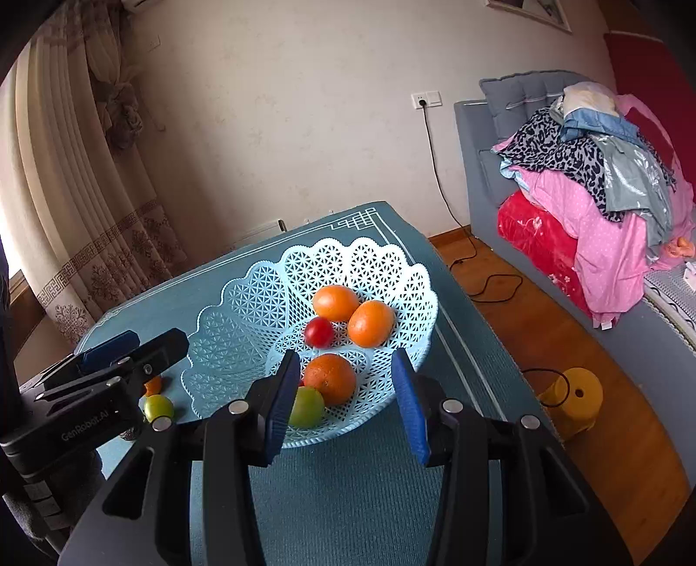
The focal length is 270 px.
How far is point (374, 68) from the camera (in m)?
1.03
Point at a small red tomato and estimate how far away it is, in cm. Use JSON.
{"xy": [317, 331], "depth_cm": 23.1}
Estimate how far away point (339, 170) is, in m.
1.31
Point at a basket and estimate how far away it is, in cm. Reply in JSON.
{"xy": [242, 337], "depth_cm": 25.7}
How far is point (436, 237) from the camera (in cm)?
162.8
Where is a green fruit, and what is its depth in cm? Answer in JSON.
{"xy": [308, 409], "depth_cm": 15.8}
